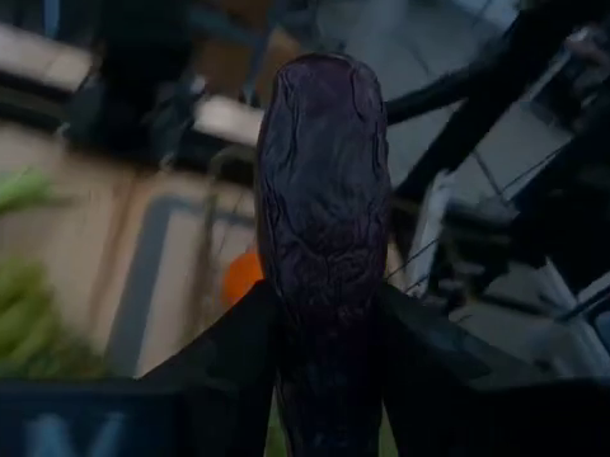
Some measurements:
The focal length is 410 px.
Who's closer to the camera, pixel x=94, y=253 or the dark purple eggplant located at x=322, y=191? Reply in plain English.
Of pixel x=94, y=253 and the dark purple eggplant located at x=322, y=191, the one in front from the camera's view is the dark purple eggplant located at x=322, y=191.
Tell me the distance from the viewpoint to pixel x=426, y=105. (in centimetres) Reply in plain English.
Pixel x=426, y=105 sits 45.3 centimetres from the camera.
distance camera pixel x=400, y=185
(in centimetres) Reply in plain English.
In camera coordinates, pixel x=400, y=185 has a depth of 55.8 centimetres.
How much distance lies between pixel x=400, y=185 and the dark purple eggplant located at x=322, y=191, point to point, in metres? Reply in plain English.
The Euclidean distance from pixel x=400, y=185 to the dark purple eggplant located at x=322, y=191 measures 0.489 metres.
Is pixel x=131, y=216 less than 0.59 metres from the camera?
Yes.
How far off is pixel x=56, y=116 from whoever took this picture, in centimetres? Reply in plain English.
Pixel x=56, y=116 sits 43.3 centimetres from the camera.
